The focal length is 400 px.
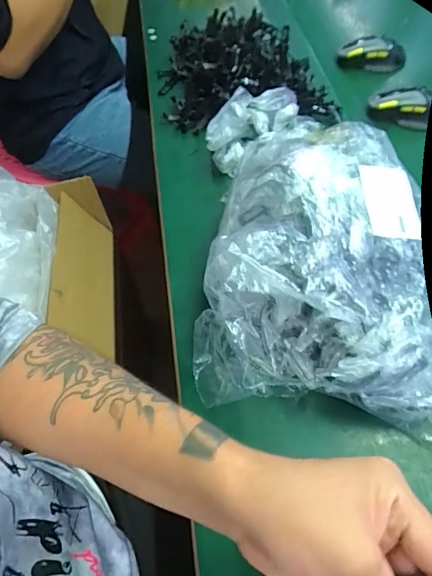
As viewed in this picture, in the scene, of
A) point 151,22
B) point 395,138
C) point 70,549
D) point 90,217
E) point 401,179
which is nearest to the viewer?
point 70,549

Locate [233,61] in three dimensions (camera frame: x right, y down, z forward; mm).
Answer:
(26, -333, 591)

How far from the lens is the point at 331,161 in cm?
37.2

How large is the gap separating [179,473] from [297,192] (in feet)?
0.787

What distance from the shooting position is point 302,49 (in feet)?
2.165

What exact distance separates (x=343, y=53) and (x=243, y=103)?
0.743 ft

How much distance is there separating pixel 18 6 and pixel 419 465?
86.7 cm

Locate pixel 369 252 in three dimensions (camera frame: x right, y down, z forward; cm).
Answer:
(13.0, -3.0, 34.1)

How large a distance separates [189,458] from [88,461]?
8.7 cm

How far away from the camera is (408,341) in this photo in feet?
1.065

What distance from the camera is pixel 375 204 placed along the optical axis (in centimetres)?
34.9

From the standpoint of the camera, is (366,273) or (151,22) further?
(151,22)

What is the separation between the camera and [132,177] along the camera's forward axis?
855 mm

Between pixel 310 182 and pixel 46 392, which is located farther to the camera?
pixel 310 182

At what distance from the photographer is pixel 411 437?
0.367 meters

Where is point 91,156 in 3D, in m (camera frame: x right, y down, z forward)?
(-0.259, -0.273, 0.835)

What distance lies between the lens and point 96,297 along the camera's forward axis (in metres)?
0.951

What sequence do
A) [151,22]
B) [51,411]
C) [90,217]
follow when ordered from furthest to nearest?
[90,217] → [151,22] → [51,411]

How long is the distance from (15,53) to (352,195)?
0.578 m

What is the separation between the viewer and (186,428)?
0.842 ft

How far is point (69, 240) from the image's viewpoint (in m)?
0.861

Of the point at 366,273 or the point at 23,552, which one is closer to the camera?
the point at 23,552

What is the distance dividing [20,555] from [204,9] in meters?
0.867
